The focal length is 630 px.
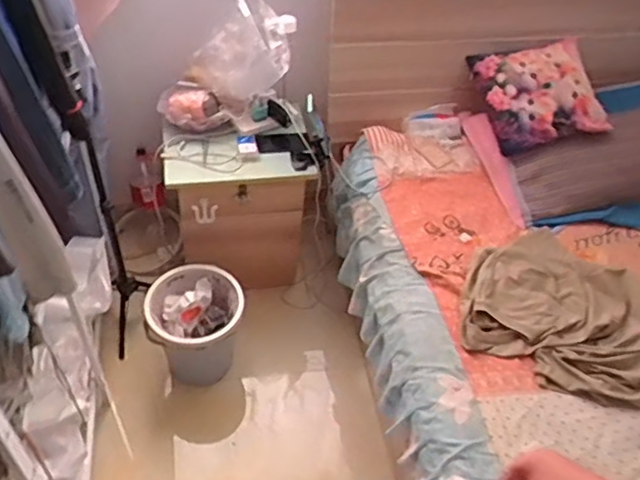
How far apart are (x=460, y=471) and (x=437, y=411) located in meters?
0.127

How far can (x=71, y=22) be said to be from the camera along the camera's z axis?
137.9 centimetres

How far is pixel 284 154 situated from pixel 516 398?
82.9 centimetres

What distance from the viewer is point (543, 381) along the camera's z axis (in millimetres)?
1292

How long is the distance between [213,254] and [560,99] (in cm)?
102.8

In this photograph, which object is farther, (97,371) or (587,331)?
(97,371)

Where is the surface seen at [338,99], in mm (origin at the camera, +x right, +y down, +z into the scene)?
(52, -399, 1787)

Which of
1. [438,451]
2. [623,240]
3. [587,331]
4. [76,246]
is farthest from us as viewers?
[76,246]

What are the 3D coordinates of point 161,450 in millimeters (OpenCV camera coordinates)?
(-458, 609, 1810)

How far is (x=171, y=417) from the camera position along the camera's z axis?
77.25 inches

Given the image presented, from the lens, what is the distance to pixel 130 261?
6.884 feet

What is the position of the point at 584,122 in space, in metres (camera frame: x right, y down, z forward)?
(0.661, -0.294, 1.595)

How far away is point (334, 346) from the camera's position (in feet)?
6.642

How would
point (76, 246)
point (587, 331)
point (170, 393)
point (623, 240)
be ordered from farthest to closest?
point (170, 393) > point (76, 246) > point (623, 240) > point (587, 331)

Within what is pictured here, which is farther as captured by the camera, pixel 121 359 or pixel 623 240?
pixel 121 359

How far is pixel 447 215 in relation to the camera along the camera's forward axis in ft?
5.248

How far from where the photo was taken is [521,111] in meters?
1.587

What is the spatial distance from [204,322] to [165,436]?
1.576ft

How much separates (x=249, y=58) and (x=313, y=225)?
1.750ft

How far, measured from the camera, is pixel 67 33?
4.578 feet

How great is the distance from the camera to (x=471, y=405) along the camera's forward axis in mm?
1261

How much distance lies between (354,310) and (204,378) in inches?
20.51

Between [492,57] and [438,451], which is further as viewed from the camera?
[492,57]
